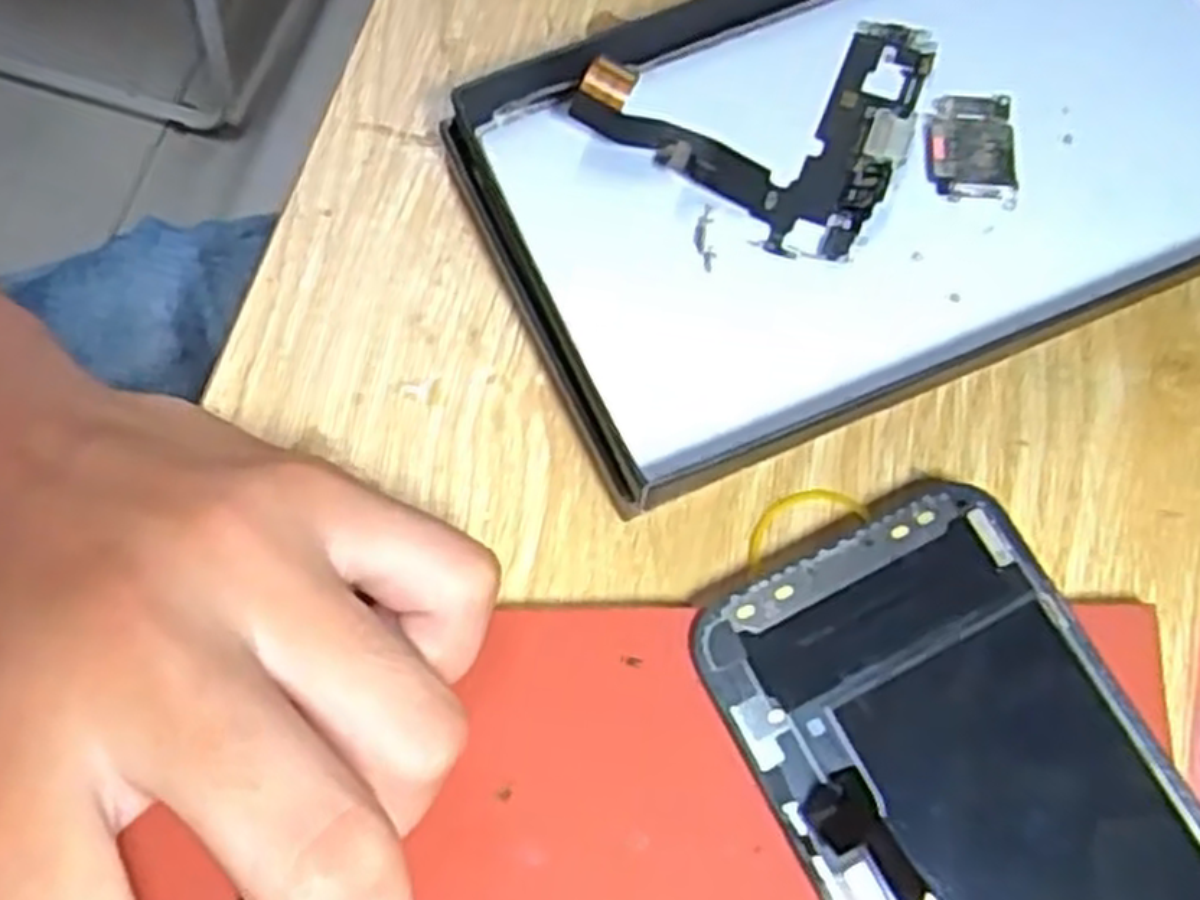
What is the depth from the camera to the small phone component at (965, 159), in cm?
23.2
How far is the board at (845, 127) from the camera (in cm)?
23.4
